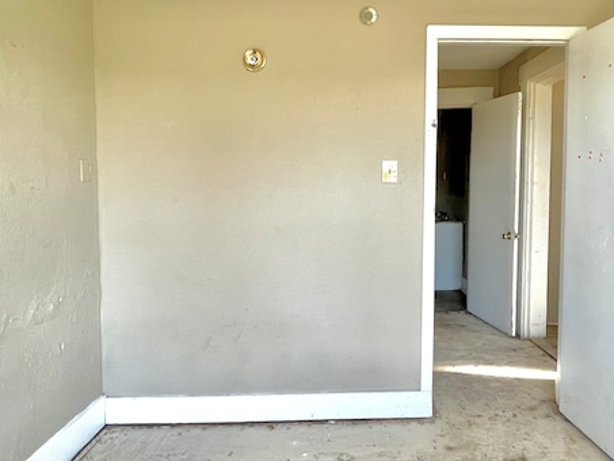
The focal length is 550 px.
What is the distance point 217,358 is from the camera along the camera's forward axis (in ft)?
9.21

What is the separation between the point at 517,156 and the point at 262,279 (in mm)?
2527

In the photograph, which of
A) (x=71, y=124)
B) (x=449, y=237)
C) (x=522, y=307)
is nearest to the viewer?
(x=71, y=124)

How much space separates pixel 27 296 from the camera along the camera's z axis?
2.18m

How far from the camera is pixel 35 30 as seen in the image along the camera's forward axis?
2.27 meters

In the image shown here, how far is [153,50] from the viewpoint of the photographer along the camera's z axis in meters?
2.76

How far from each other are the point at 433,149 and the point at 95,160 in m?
1.65

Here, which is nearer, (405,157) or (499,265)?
(405,157)

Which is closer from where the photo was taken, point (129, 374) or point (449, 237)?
point (129, 374)

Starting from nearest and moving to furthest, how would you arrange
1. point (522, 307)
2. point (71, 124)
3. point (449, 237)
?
1. point (71, 124)
2. point (522, 307)
3. point (449, 237)

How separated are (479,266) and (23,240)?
3838 millimetres

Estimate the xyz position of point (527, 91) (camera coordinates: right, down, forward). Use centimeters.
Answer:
(171, -107, 416)

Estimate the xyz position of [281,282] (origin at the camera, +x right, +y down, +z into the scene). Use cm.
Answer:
(-13, 27, 278)

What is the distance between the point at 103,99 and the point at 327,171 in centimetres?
113

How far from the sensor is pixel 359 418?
278 centimetres

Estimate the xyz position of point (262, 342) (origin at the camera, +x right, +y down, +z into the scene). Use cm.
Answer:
(-23, 57, 280)

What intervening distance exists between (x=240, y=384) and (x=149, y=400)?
18.4 inches

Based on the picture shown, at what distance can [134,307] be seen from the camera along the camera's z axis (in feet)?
9.22

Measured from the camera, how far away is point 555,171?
15.0 ft

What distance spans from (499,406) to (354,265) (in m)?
1.15

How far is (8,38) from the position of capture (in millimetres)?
2093

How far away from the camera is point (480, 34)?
2665 mm

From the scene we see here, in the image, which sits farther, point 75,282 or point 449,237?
point 449,237
